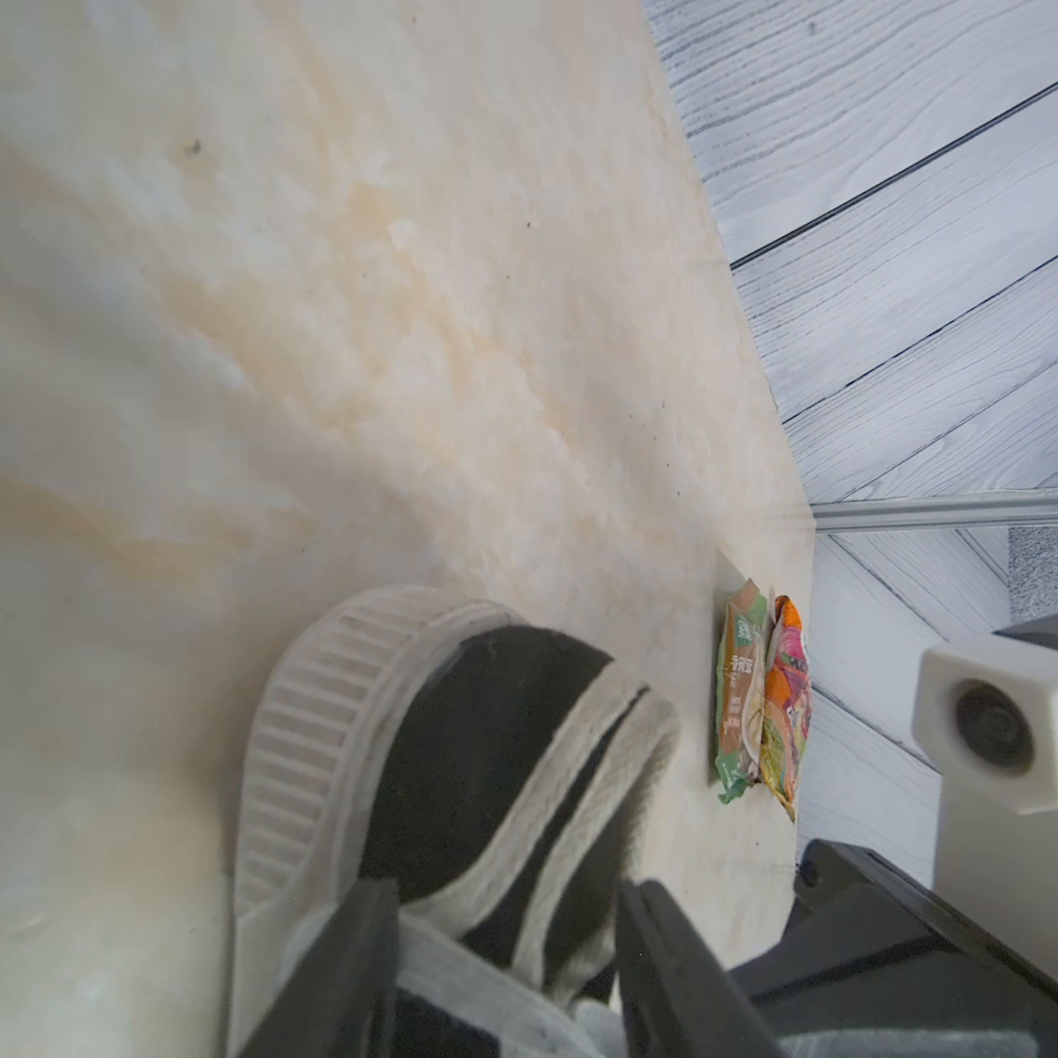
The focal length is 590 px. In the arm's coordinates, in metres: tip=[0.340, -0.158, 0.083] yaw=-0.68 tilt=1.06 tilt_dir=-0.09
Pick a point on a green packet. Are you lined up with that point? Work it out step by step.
Green packet: pixel (738, 699)
Spot straight below the gripper: (401, 864)
Offset right in the picture ≈ 0.381 m
Offset up in the picture ≈ -0.032 m (as if seen from straight overhead; perspective puts the point's pixel above the landing spot)
Picture right, in the arm's axes = (cos(yaw), sin(yaw)) = (cos(-0.68), sin(-0.68)) = (0.778, -0.629)
Picture up, in the arm's axes = (-sin(yaw), cos(yaw)) = (0.629, 0.778)
Move = offset right * picture right + offset up * picture up = 0.381 * (0.778, -0.629) + (-0.032) * (0.629, 0.778) = (0.276, -0.265) m
New position = tip + move = (0.340, -0.158) + (0.276, -0.265) = (0.616, -0.423) m
Length of the move = sqrt(0.276^2 + (-0.265)^2) = 0.383 m
Lined up (within 0.02 m)? 0.383 >= 0.02, so no
